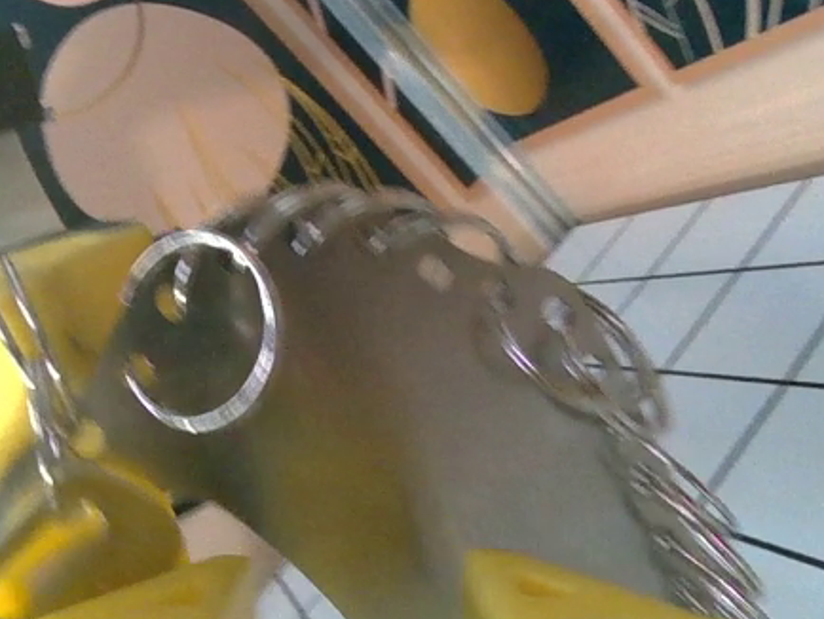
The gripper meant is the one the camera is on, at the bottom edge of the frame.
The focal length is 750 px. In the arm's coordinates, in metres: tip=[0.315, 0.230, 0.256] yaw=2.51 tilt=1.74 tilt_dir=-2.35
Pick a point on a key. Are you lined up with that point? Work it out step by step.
Key: pixel (84, 543)
Where the gripper would land, going straight down: (357, 590)
Error right in the picture ≈ -0.014 m
Error up in the picture ≈ -0.009 m, ignoring height (the point only appears above the landing spot because of the viewpoint)
Picture right, in the arm's axes = (cos(yaw), sin(yaw)) = (cos(2.51), sin(2.51)) = (-0.807, 0.590)
Picture up, in the arm's axes = (-sin(yaw), cos(yaw)) = (-0.590, -0.807)
Move = error right × picture right + error up × picture up = -0.014 × (-0.807, 0.590) + (-0.009) × (-0.590, -0.807) = (0.017, -0.001) m
New position = tip + move = (0.315, 0.230) + (0.017, -0.001) = (0.332, 0.229) m
Distance to move = √(0.017² + (-0.001)²) = 0.017 m
Lined up (within 0.02 m)? 0.017 < 0.02, so yes
